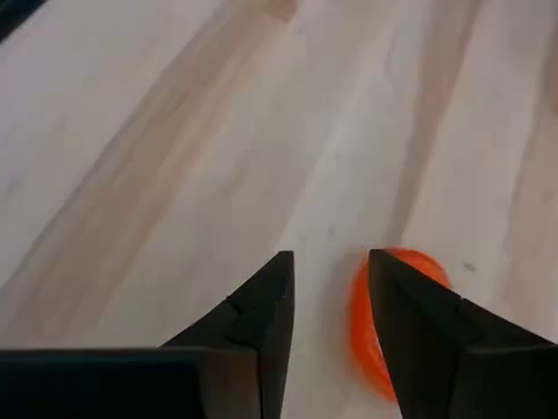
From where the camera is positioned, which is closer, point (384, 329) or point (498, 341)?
point (498, 341)

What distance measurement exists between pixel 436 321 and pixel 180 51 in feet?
0.515

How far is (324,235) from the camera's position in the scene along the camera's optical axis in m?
0.151

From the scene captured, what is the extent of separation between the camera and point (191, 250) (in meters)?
0.144

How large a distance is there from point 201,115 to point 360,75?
7.9 cm

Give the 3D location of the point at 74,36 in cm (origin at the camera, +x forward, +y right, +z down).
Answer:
(16.7, -8.8, -7.5)

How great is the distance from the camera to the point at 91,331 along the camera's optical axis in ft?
0.431

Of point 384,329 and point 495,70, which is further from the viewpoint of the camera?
point 495,70

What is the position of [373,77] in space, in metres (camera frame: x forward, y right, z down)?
(0.180, 0.046, -0.064)

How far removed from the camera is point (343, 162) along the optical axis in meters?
0.163

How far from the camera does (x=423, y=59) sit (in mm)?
188

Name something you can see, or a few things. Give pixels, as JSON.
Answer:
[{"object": "ring", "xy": [363, 325]}]

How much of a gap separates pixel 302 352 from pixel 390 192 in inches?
2.94

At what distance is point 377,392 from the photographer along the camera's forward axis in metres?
0.134

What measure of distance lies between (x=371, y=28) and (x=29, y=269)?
18.4cm

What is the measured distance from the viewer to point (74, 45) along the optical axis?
0.166 meters

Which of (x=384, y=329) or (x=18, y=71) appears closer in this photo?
(x=384, y=329)

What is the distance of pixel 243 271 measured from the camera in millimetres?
143
